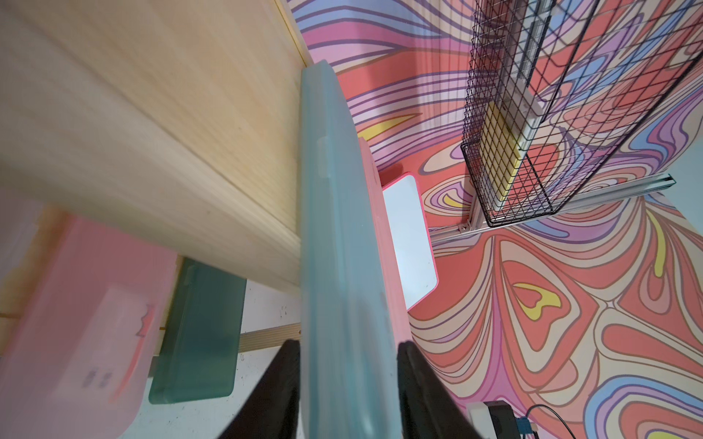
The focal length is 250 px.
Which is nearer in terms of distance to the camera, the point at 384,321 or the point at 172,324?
the point at 384,321

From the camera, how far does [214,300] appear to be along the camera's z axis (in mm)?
255

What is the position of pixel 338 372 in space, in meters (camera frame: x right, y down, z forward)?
(-0.004, 0.044, 0.073)

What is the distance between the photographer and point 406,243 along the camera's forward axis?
22.09 inches

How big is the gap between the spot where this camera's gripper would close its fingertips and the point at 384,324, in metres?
0.02

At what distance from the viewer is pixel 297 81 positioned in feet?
0.52

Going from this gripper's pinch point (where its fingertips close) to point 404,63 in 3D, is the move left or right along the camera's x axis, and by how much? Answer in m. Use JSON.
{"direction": "right", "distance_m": 0.072}

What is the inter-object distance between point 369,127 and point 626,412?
773 millimetres

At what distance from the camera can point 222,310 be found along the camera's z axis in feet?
0.85

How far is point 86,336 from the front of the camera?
0.531 ft

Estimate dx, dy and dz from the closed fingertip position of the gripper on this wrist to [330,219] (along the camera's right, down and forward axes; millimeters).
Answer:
(-10, -49, 6)

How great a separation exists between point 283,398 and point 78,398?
182mm

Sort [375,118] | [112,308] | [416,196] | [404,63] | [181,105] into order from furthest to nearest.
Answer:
[416,196] > [375,118] > [404,63] > [112,308] > [181,105]

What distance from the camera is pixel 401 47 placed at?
325 millimetres

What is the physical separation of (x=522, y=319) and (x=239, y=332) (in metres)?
0.69

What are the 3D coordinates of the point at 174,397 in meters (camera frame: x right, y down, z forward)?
(-0.146, 0.139, 0.201)

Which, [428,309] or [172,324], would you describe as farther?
[428,309]

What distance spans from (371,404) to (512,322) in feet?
2.42

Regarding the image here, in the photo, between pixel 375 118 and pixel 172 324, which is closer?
pixel 172 324

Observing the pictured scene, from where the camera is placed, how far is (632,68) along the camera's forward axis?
40.4 centimetres

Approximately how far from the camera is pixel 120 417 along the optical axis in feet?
0.55

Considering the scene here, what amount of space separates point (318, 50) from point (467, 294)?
0.68 m

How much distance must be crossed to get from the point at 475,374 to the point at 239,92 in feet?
2.53

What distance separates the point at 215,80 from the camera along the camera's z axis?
7.6 centimetres

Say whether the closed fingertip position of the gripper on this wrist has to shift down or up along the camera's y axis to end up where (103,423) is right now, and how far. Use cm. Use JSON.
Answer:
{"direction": "down", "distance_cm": 7.7}

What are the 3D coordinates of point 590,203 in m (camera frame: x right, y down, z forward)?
(0.685, -0.033, 0.708)

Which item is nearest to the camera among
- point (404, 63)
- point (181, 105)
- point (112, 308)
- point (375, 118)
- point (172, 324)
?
point (181, 105)
